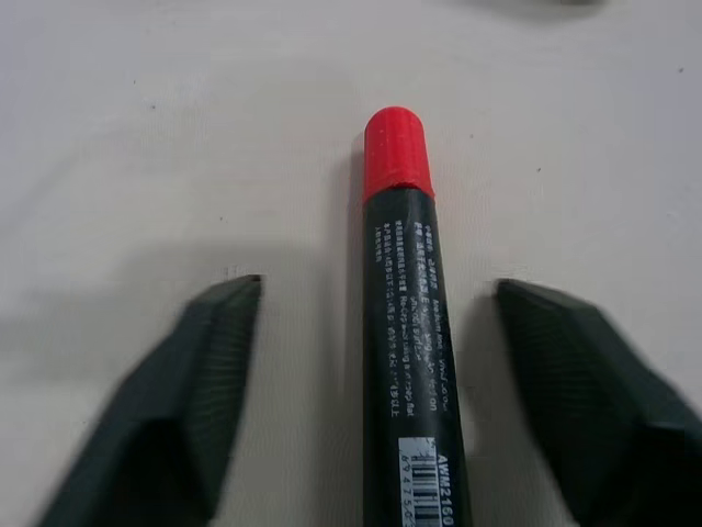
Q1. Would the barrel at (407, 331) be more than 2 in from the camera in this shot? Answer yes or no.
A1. yes

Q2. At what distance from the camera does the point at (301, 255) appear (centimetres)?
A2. approx. 11.0 cm

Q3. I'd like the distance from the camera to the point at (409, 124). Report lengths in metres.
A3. approx. 0.106 m

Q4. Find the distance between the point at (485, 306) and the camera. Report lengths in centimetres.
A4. approx. 10.2 cm

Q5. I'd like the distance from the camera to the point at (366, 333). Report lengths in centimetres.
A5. approx. 8.5 cm

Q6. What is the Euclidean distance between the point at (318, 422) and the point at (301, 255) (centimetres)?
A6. approx. 4.1 cm

